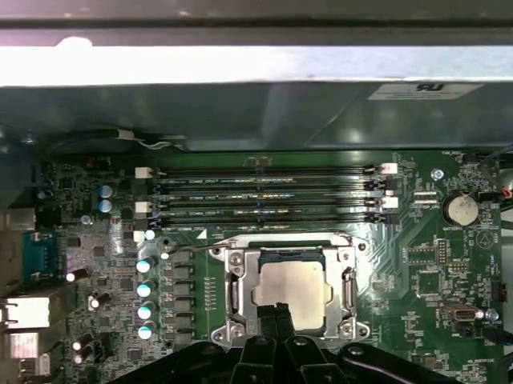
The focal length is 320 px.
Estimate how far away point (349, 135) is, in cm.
16.8
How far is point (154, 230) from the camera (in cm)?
19.9
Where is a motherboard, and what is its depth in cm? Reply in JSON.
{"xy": [377, 243], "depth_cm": 20.8}
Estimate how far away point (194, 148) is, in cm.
20.2
